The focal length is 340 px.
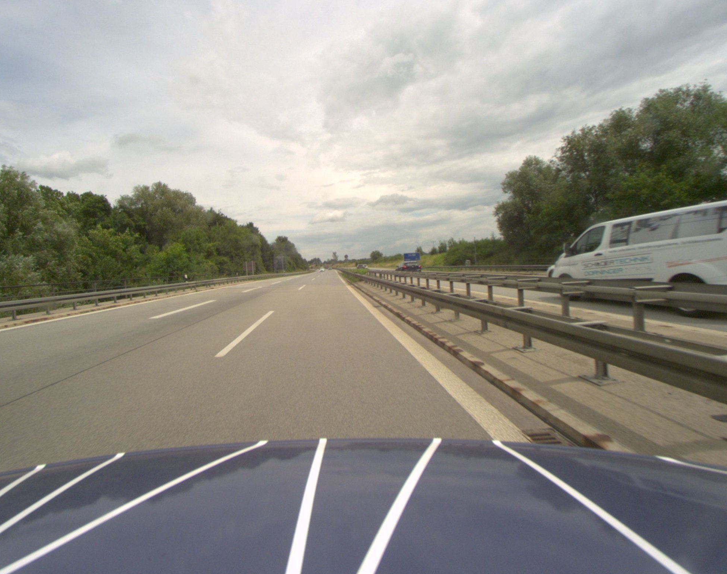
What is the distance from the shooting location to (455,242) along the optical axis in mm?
75465

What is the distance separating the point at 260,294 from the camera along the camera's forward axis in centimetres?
2063

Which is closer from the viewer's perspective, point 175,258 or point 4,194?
point 4,194

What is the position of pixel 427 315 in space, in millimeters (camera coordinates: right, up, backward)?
(1683, -788, -9830)

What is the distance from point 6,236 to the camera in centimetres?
2380

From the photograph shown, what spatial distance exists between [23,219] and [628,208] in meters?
46.8

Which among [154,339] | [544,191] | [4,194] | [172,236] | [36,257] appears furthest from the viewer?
[172,236]

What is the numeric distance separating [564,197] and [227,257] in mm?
39855

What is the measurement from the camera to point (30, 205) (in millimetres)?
24778

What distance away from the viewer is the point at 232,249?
49.5 meters

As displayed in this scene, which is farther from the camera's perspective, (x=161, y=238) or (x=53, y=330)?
(x=161, y=238)

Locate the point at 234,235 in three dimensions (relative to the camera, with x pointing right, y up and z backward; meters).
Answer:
(-20.65, 8.05, -50.59)

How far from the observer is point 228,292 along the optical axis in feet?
74.4

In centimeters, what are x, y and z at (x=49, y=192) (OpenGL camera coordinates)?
(-5451, 1625, -5129)

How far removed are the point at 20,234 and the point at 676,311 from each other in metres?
36.0

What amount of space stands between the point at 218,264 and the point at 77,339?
39798mm

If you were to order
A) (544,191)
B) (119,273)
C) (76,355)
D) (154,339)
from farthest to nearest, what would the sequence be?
(544,191) → (119,273) → (154,339) → (76,355)

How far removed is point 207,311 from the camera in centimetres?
1277

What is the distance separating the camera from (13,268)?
21645mm

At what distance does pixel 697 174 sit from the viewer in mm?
26318

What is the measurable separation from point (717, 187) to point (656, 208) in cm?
282

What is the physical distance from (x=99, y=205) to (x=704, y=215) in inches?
2536

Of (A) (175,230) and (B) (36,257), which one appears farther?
(A) (175,230)
